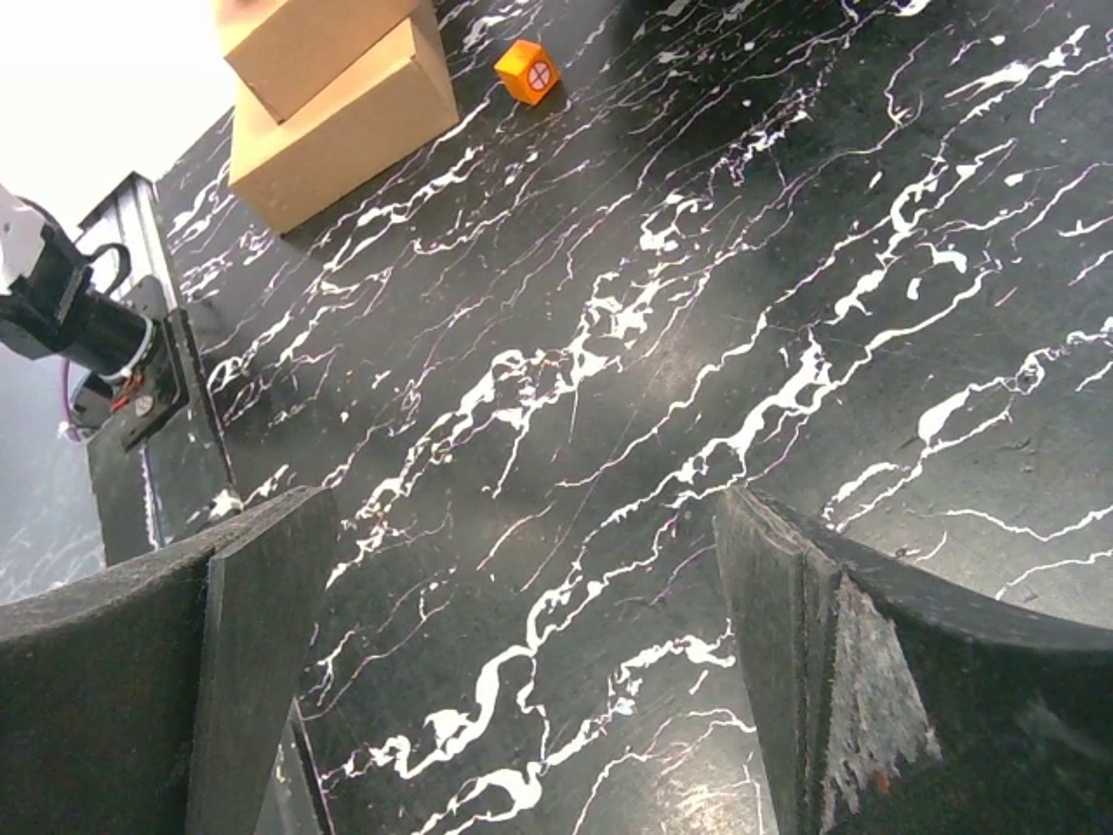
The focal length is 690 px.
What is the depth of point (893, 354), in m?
0.301
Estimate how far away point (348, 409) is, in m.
0.450
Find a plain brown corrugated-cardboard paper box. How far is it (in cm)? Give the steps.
Location: (392, 103)
Edges: (230, 173), (447, 73)
Span in pixels = √((447 − 230)² + (173 − 73)²) = 239 px
Physical span ≈ 18.8 cm
Depth = focal length × physical span ÷ span in pixels = 690 × 18.8 ÷ 239 = 54.3 cm
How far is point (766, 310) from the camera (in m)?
0.339
